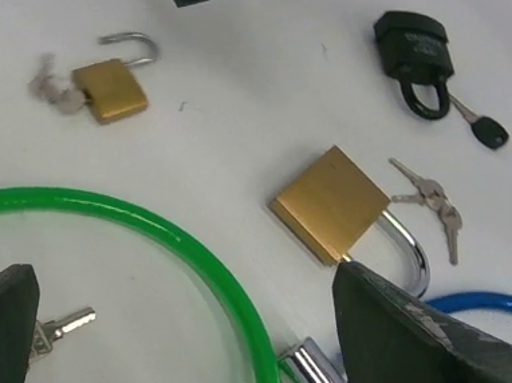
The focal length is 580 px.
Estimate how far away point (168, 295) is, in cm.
29.2
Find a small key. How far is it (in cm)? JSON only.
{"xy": [491, 133], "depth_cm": 43.8}
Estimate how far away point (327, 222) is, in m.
0.329
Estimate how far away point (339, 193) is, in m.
0.342
